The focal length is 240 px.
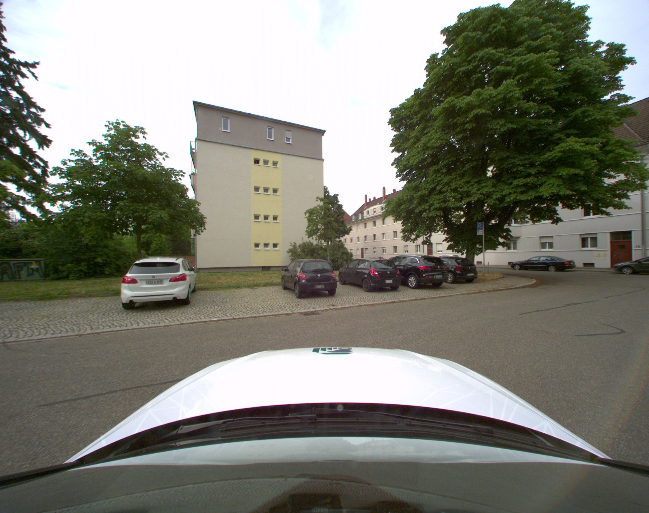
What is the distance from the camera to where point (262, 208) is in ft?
79.1

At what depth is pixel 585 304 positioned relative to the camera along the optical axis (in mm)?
7291

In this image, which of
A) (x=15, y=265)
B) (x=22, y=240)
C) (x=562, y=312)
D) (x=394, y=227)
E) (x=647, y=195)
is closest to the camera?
(x=562, y=312)

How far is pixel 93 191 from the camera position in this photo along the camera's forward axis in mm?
10463

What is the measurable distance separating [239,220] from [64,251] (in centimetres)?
1175

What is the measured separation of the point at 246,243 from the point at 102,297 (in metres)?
14.2

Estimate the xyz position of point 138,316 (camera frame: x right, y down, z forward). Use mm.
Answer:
(-5347, 1704, 6802)

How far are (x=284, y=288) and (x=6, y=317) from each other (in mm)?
8254

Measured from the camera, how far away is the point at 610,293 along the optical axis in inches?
365

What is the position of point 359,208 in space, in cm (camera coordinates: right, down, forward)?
(873, -1308, 6874)

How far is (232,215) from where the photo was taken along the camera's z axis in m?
23.0

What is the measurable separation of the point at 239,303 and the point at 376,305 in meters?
4.81

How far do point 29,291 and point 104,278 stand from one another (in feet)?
21.1

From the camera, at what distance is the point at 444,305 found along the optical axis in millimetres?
7695

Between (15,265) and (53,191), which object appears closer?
(53,191)

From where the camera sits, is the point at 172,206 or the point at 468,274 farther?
the point at 468,274

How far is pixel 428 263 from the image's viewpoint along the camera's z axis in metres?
11.3

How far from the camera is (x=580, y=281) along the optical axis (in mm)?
13387

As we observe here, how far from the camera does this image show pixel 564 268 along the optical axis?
21763 millimetres

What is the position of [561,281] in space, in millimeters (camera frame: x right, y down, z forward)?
(13497, 1501, 14114)

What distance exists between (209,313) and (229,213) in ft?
58.3

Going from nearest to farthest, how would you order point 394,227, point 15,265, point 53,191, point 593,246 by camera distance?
point 53,191, point 15,265, point 593,246, point 394,227

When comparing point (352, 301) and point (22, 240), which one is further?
point (22, 240)
